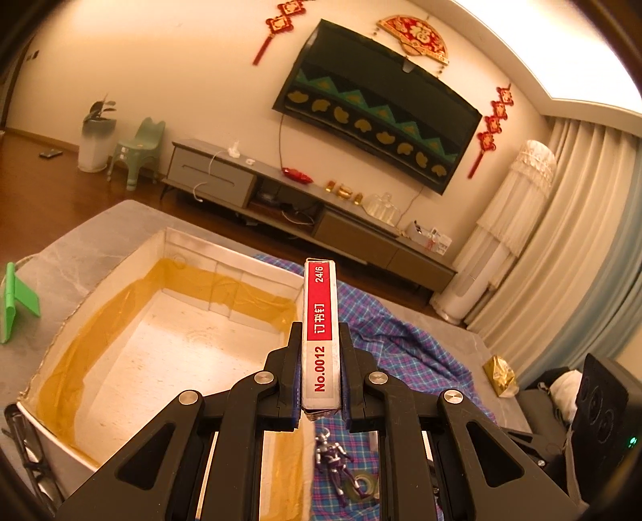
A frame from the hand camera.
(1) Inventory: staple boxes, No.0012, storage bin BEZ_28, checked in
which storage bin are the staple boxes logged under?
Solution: They're logged under storage bin BEZ_28.
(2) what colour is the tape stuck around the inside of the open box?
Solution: Yellowish tan
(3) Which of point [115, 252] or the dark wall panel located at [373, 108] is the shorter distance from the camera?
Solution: Point [115, 252], by the look of it.
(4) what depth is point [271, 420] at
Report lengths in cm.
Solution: I'd say 6.6 cm.
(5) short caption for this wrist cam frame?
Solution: Gripper holding a small staple box in a living room
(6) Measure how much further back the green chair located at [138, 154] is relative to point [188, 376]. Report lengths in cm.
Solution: That's about 102.7 cm.
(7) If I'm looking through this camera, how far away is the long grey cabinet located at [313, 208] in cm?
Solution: Close to 180.1 cm.
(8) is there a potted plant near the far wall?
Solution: Yes, a plant in a white pot stands near the wall on the left.
